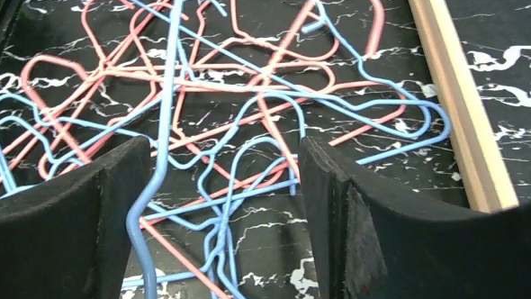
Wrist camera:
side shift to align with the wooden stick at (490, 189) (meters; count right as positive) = 0.17
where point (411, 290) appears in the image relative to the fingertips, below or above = below
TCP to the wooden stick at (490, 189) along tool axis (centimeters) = 2
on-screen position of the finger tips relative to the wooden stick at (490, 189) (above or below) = above
